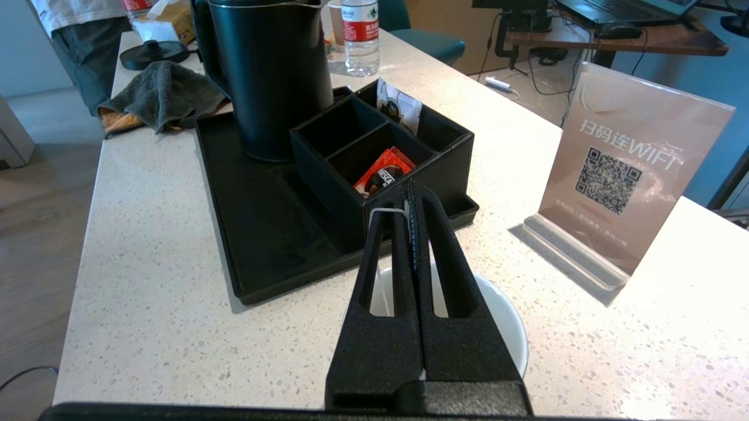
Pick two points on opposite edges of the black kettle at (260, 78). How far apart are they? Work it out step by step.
Physical span ≈ 14.5 cm
Opposite edges: (214, 83), (328, 72)
Span in pixels = √((328 − 214)² + (83 − 72)²) = 115 px
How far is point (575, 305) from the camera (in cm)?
30.9
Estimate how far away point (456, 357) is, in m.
0.071
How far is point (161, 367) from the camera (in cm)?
28.6
